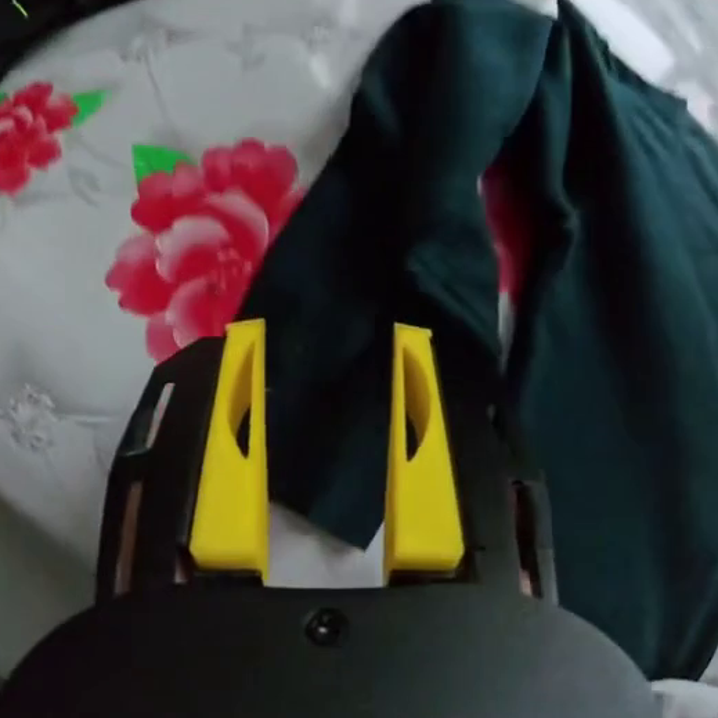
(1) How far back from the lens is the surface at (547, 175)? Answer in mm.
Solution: About 209 mm
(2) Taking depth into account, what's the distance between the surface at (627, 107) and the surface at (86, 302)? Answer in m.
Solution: About 0.446 m
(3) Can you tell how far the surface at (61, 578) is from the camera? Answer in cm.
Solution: About 15.7 cm
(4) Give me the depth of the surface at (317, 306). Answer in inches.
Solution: About 7.5 in
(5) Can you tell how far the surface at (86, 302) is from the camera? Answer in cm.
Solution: About 16.7 cm
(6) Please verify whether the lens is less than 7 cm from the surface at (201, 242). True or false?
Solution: False
